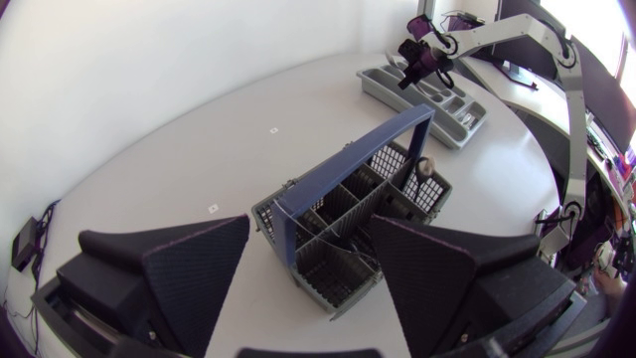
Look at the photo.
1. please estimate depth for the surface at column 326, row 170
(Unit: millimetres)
159
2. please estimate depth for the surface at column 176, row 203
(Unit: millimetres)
392
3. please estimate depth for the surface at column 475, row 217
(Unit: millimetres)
343
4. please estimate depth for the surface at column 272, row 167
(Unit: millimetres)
449
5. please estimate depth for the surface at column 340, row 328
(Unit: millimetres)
246
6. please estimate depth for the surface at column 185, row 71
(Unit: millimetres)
542
